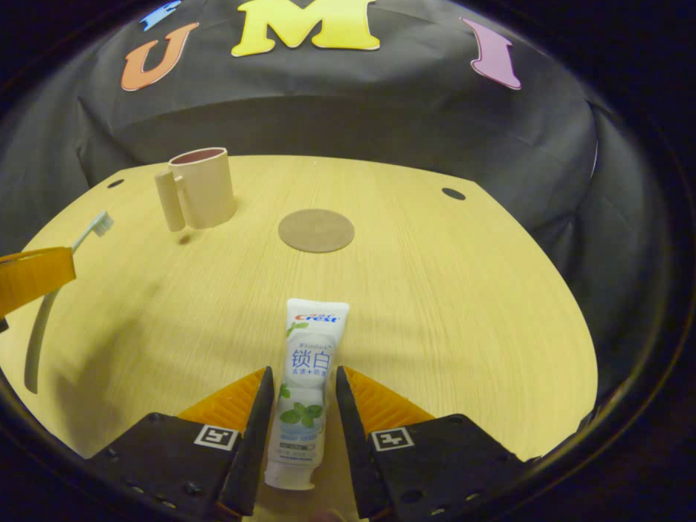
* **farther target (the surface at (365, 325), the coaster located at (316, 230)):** the coaster located at (316, 230)
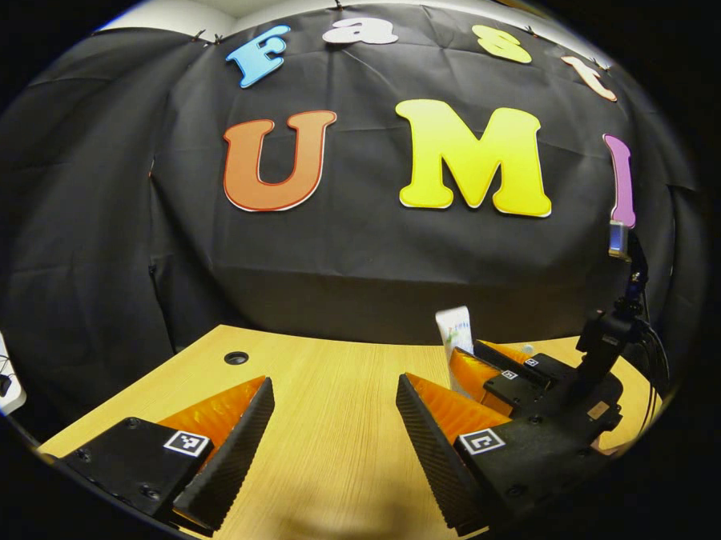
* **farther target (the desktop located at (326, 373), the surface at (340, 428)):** the desktop located at (326, 373)
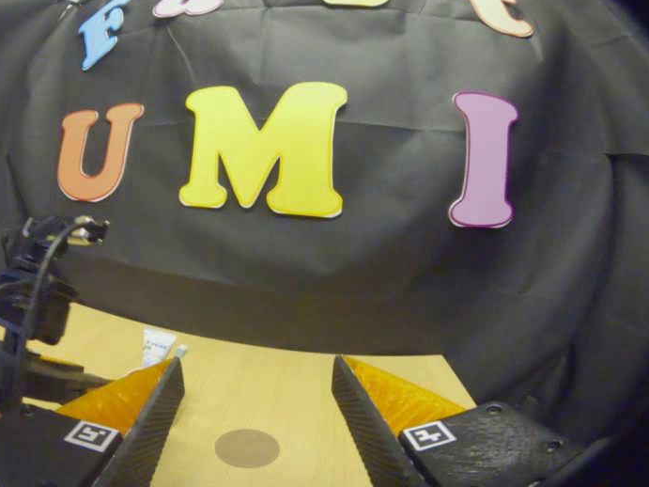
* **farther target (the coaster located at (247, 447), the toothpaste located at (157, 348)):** the toothpaste
